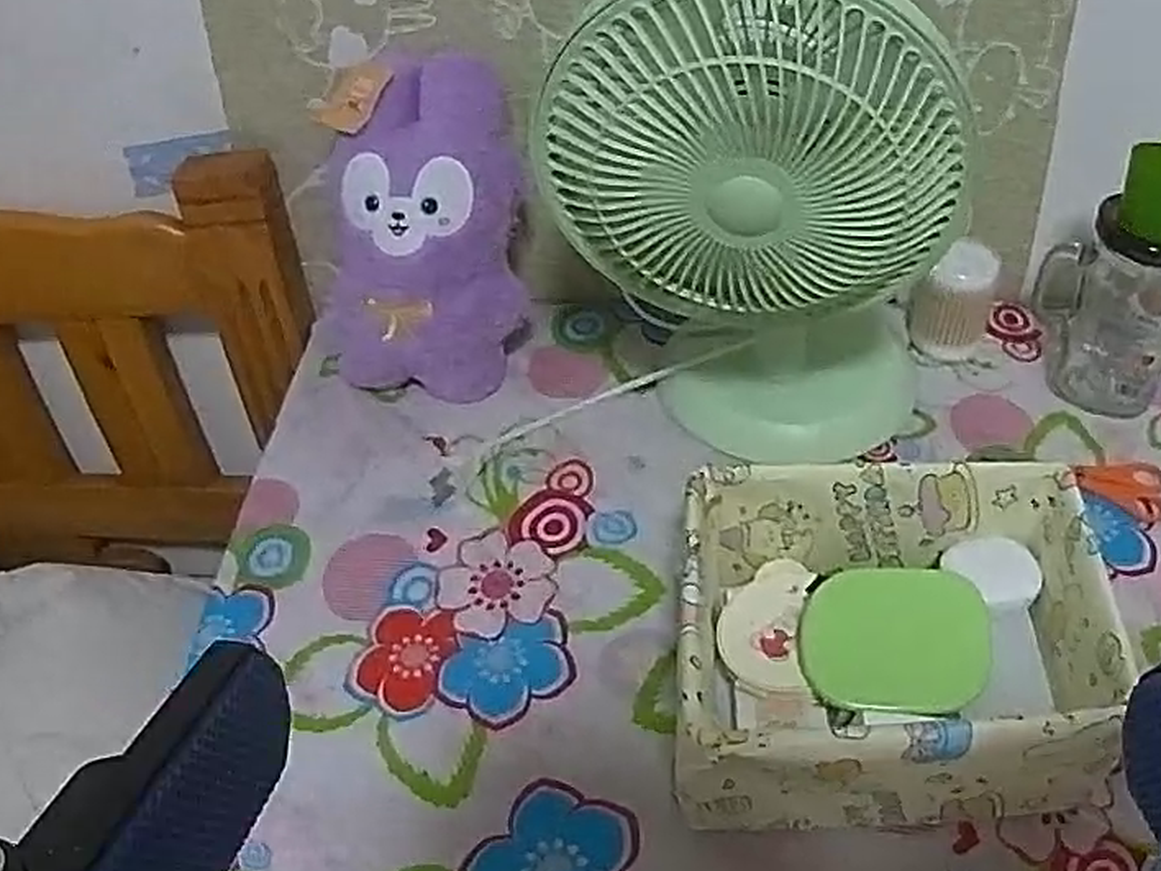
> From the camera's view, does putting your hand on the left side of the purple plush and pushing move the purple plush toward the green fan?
Yes.
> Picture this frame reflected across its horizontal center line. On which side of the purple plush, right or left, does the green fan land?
Right.
